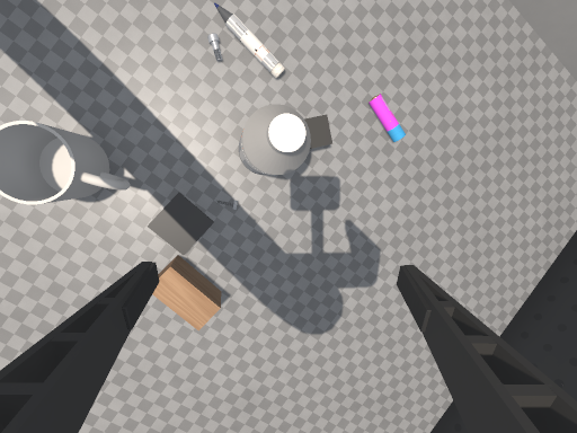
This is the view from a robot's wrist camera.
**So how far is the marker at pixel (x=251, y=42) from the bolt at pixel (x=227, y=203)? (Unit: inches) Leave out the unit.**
7.7

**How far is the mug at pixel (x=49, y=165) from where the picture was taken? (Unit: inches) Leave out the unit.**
13.9

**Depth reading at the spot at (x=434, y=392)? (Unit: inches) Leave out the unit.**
19.9

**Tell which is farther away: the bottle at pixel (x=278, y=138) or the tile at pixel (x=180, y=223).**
tile

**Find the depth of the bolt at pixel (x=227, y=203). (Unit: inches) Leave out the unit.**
15.5

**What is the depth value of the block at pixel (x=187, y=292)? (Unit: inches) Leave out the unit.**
13.9

